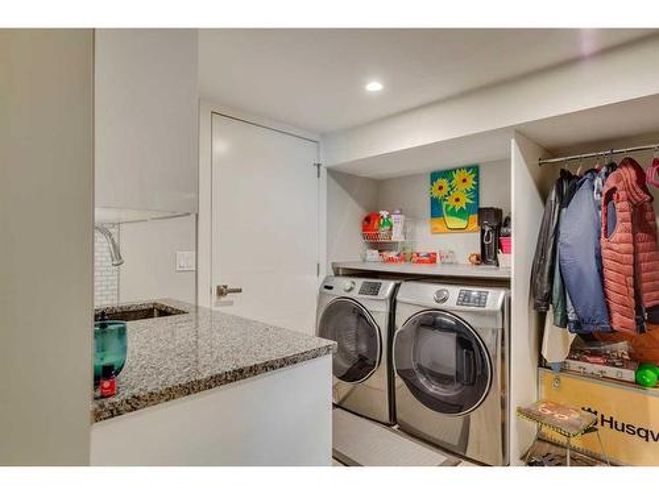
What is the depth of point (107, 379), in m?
0.762
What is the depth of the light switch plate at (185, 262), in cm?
217.2
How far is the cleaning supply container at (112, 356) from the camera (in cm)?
76.5
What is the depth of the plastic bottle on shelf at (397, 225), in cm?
295.3
